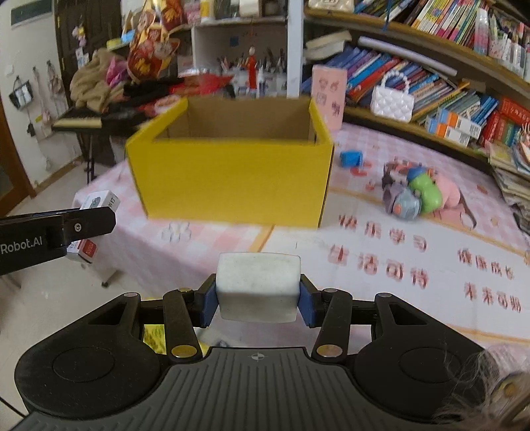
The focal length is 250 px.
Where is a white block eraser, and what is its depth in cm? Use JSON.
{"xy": [258, 286], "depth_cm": 12.3}
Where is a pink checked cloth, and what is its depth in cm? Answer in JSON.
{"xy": [381, 252], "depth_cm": 28.0}
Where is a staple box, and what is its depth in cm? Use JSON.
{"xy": [96, 201], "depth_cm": 14.5}
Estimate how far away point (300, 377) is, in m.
0.048
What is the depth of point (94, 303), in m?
0.976
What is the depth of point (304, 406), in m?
0.039
